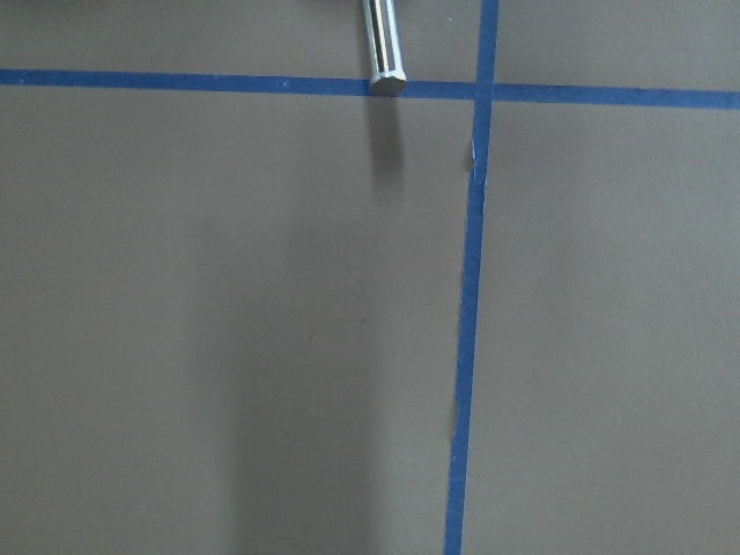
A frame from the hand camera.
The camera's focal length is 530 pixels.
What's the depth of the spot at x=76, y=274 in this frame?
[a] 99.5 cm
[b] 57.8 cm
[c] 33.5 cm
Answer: c
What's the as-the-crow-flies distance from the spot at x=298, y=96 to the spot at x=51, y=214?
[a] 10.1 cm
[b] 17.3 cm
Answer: b
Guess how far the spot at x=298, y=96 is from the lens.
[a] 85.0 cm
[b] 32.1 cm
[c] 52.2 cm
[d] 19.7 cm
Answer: b
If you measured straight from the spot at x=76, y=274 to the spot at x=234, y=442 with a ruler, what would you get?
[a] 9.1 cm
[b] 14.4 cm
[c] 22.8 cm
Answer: b
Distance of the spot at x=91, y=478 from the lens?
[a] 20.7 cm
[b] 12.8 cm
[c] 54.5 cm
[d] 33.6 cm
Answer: d
